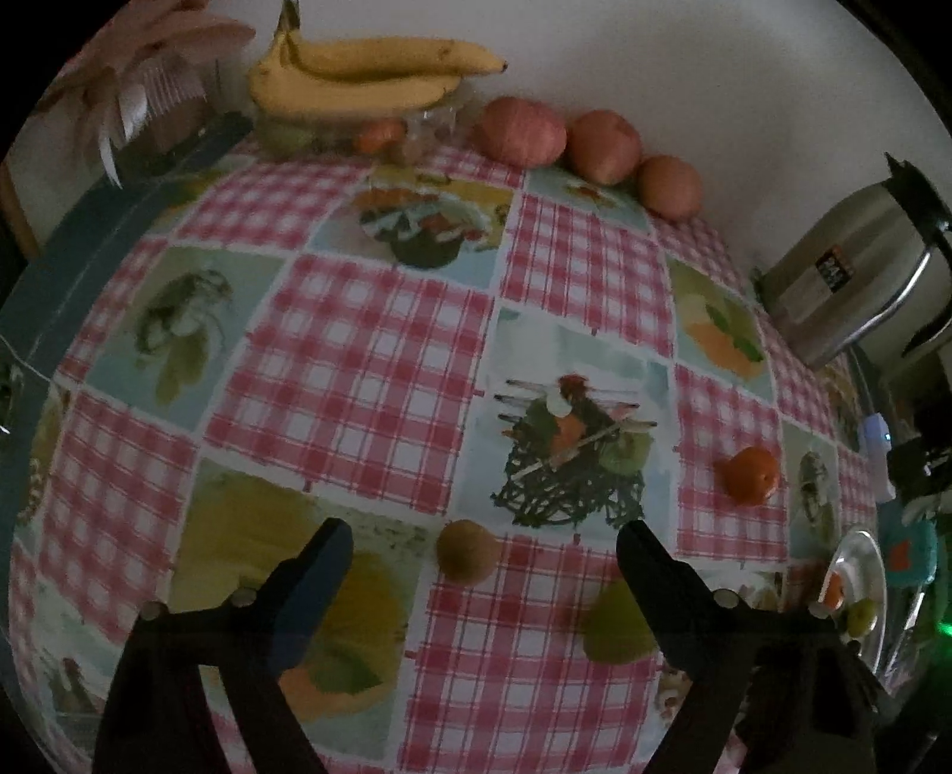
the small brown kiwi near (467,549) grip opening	2.5 centimeters
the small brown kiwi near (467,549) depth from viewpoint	13.0 centimeters
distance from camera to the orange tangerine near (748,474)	17.1 centimeters
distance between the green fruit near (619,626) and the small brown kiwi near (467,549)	7.0 centimeters
